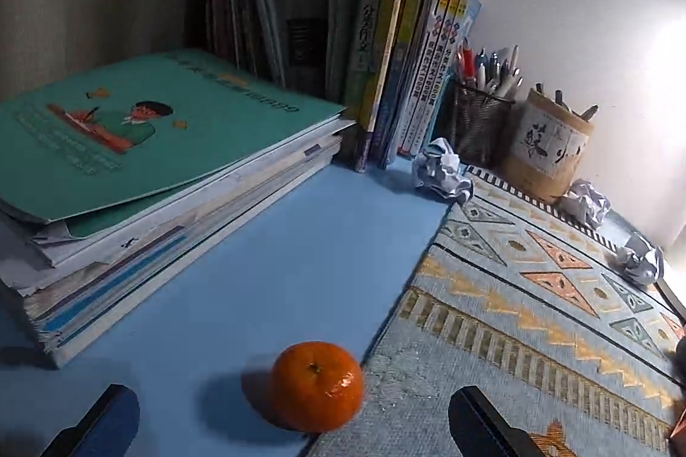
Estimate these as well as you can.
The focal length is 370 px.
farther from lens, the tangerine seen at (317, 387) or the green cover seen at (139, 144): The green cover.
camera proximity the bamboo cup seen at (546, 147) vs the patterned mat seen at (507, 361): The patterned mat.
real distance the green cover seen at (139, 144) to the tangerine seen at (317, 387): 16.8 cm.
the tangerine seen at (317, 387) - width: 3.8 cm.
